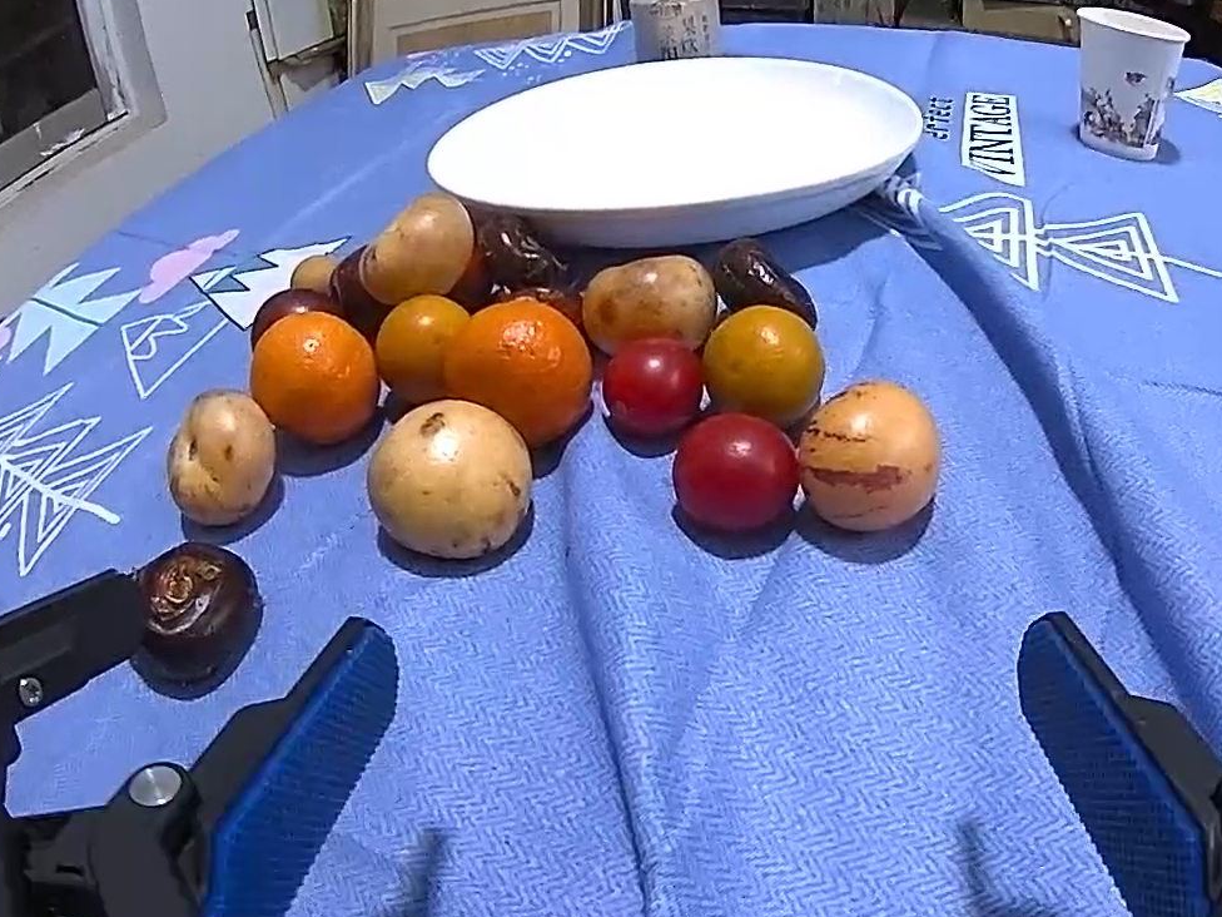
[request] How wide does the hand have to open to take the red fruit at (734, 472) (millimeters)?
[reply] 33
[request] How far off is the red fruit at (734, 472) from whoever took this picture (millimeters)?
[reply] 194
